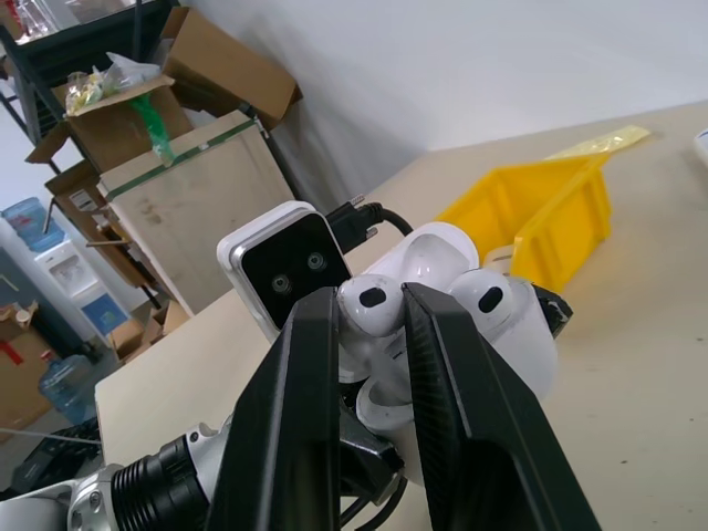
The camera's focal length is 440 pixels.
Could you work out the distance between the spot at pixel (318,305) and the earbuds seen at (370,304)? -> 0.6 inches
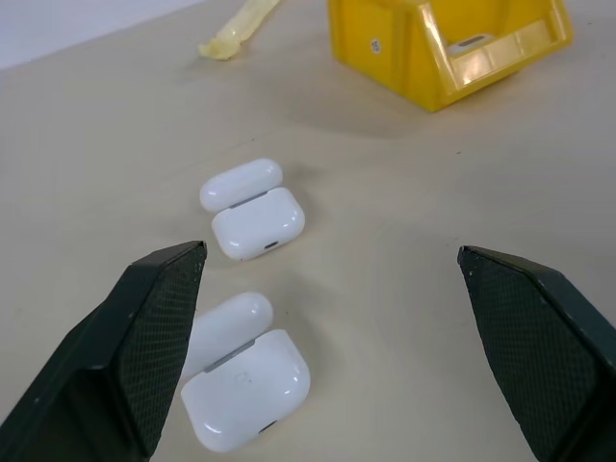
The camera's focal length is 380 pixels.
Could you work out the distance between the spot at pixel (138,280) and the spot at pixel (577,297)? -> 3.2 inches
